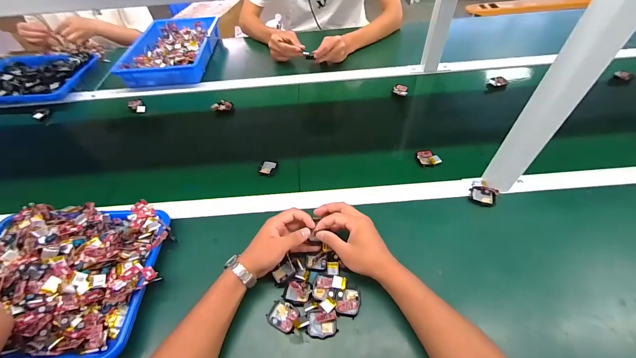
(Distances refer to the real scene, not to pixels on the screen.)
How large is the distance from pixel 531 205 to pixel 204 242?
0.60 meters

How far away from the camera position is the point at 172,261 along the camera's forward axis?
0.51 metres

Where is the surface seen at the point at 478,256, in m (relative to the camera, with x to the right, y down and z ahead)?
(0.274, 0.132, 0.489)

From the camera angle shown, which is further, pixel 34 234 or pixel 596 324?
pixel 34 234

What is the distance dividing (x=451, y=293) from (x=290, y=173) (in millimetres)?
372

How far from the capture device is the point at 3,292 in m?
0.40

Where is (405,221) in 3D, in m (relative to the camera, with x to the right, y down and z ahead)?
(0.166, 0.080, 0.542)

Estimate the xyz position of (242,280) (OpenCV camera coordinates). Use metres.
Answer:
(-0.111, 0.151, 0.424)

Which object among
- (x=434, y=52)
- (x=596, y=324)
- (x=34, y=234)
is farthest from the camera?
(x=434, y=52)

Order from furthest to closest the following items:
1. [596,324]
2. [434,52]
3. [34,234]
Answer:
[434,52] → [34,234] → [596,324]

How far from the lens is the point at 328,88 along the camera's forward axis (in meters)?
0.88

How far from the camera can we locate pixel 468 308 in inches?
17.51

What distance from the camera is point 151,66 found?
2.724 feet

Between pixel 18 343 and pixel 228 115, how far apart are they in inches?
22.58

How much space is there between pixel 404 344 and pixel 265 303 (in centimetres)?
21.3

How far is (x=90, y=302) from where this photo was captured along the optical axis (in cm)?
42.6

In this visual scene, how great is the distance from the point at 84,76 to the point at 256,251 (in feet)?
2.84

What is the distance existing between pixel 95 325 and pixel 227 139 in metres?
0.48

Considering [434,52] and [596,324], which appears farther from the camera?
[434,52]

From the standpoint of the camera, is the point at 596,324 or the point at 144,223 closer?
the point at 596,324

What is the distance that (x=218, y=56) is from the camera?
967 millimetres

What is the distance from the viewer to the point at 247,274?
431 millimetres

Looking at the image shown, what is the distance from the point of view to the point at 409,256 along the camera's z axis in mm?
506
